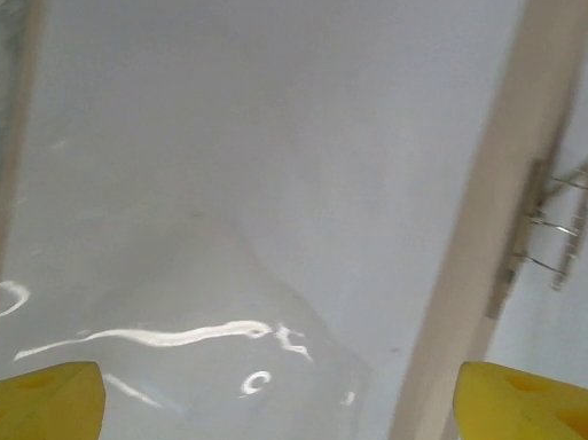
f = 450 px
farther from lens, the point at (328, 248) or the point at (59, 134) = the point at (328, 248)
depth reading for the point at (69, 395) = 78 mm
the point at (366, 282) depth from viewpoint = 236 mm
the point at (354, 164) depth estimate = 216 mm
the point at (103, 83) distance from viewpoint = 162 mm
